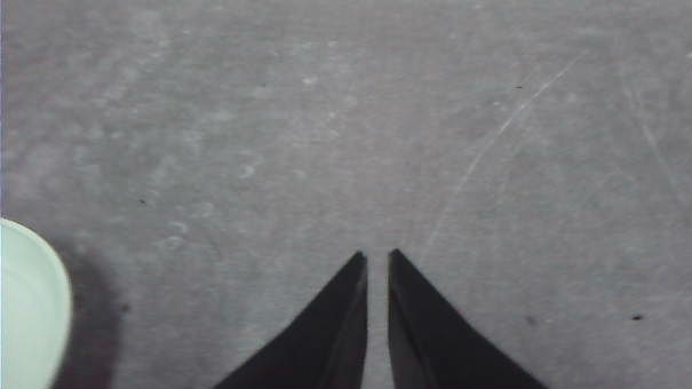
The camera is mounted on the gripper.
**Question:** From the fingertips, how would one move along the gripper's axes to arrive at the green plate at (29, 319) (centimeters)? Roughly is fine.
**Answer:** Left 16 cm, down 9 cm and forward 9 cm.

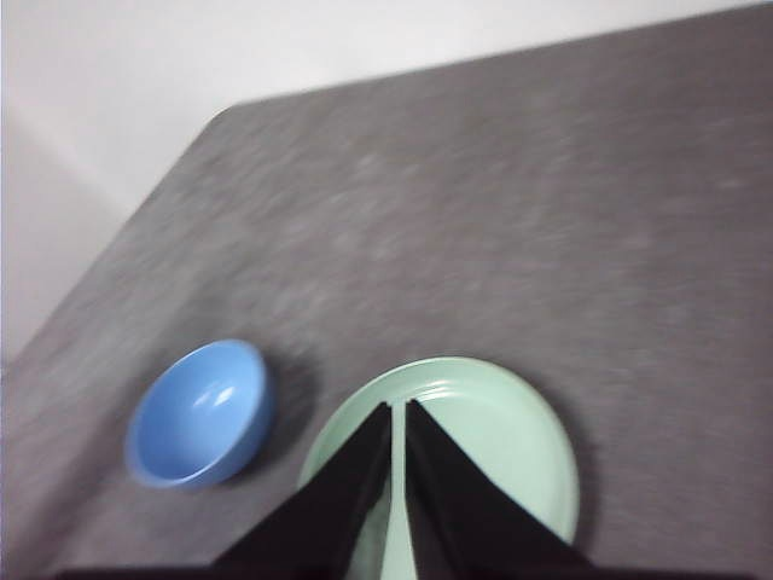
**Question:** From the fingertips, how would one move along the gripper's axes to arrive at the plate at (507, 442) (centimeters)? Roughly is fine.
**Answer:** Right 8 cm, down 18 cm and forward 22 cm.

